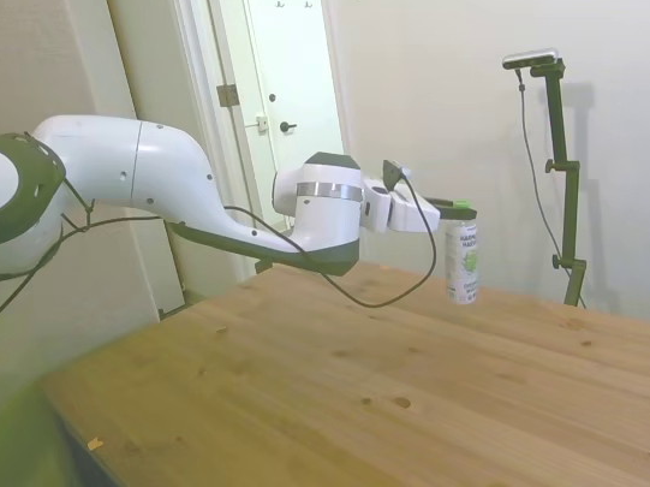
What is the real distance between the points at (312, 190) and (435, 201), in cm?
27.2
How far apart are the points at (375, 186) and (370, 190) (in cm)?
1.5
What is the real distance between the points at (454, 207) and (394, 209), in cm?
13.9
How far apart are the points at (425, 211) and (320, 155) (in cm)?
18.5
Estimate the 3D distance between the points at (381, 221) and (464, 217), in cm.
17.9
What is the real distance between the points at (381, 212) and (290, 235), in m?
0.167
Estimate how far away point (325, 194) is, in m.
0.666
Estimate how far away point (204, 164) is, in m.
0.526
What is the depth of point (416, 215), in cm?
73.7
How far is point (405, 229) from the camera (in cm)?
74.1
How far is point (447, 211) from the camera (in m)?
0.824
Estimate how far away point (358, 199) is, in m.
0.694
